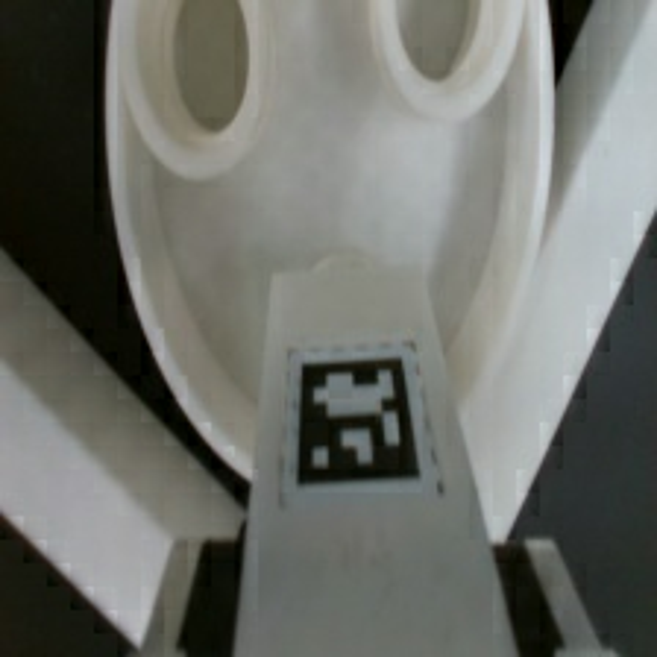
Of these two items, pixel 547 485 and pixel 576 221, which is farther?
pixel 547 485

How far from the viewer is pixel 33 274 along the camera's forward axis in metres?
0.140

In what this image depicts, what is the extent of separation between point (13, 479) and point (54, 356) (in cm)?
2.0

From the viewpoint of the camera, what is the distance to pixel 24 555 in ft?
0.502

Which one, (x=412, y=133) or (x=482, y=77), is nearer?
(x=482, y=77)

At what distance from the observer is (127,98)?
4.31 inches

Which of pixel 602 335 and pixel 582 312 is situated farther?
pixel 602 335

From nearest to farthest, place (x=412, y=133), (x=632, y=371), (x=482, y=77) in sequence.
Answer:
1. (x=482, y=77)
2. (x=412, y=133)
3. (x=632, y=371)

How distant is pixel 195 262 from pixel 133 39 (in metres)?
0.038

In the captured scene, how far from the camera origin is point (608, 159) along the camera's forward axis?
0.374ft

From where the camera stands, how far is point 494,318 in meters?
0.122

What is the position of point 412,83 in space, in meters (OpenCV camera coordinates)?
(0.018, -0.032, 0.109)

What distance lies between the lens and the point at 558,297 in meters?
0.118

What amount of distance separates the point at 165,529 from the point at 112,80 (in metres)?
0.065

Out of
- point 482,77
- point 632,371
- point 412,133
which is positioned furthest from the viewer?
point 632,371

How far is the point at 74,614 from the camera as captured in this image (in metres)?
0.156

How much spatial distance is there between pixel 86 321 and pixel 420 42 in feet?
0.358

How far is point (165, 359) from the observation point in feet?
0.402

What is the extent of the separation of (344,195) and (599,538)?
0.109 meters

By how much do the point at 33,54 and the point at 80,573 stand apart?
0.083m

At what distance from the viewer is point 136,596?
0.126 m

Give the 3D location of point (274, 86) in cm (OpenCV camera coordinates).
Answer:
(-1.6, -3.7, 12.7)

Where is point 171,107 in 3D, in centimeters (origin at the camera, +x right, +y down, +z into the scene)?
(-4.2, -3.1, 11.9)
